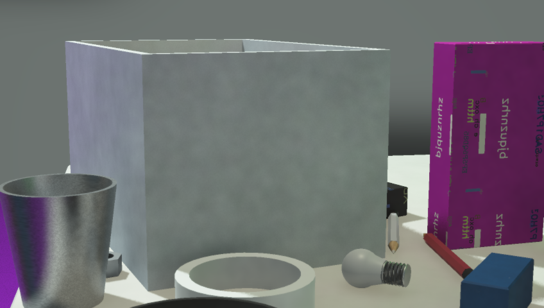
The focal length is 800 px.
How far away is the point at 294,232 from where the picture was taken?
61.8cm

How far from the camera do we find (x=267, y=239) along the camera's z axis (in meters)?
0.61

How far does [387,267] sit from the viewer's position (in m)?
0.57

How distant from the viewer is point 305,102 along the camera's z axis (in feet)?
1.98

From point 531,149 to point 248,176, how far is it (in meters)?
0.26

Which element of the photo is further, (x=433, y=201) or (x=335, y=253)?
(x=433, y=201)

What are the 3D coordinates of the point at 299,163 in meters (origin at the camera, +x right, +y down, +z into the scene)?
(0.021, 0.007, 0.610)

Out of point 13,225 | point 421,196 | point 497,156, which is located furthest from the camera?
point 421,196

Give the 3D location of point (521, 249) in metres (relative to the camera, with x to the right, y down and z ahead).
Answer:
(0.213, 0.081, 0.682)

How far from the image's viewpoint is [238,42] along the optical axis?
2.906 ft

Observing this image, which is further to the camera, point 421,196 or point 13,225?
point 421,196

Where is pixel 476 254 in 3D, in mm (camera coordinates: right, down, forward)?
(171, 84, 667)

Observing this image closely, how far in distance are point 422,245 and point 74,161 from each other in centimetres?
36.0

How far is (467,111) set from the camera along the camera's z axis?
0.66 m

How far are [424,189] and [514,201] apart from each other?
228 mm

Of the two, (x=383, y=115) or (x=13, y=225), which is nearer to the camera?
(x=13, y=225)

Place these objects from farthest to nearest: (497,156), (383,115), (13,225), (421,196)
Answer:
(421,196) > (497,156) > (383,115) > (13,225)

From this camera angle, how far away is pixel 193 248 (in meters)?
0.59

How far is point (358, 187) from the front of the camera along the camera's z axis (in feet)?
2.08

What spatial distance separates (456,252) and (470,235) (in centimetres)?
2.2

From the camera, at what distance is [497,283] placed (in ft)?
1.63

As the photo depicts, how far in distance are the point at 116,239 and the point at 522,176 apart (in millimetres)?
349

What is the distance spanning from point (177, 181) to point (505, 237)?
30.1cm
